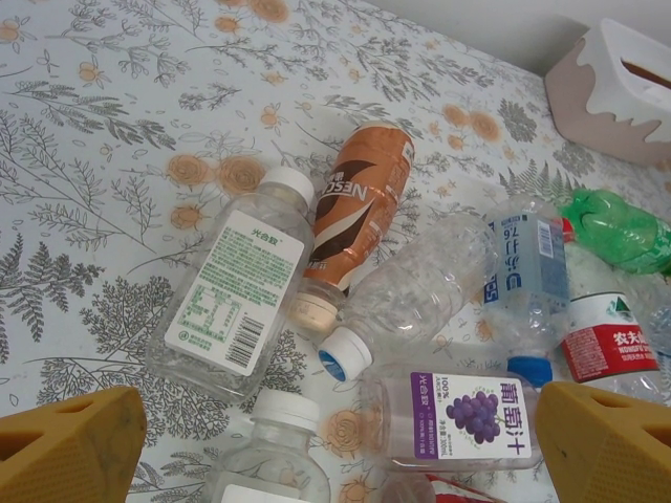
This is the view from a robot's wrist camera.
**Question:** What's the distance from my viewpoint to the floral counter at (94, 126)?
a. 29.7 centimeters
b. 14.2 centimeters
c. 62.1 centimeters
**Answer:** a. 29.7 centimeters

**Question:** Depth check: is pixel (222, 154) in front of pixel (262, 487) from the camera's point of view?
a. Yes
b. No
**Answer:** b. No

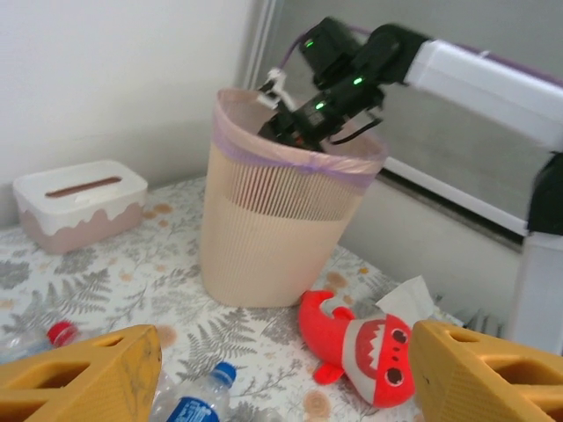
**Question:** What's the distance from my viewpoint to the crumpled tissue at (413, 302)?
a. 111.8 centimeters
b. 32.8 centimeters
c. 60.6 centimeters
d. 206.4 centimeters
**Answer:** c. 60.6 centimeters

**Question:** Depth check: is pixel (467, 61) in front of pixel (429, 305) from the camera's point of view?
a. Yes
b. No
**Answer:** a. Yes

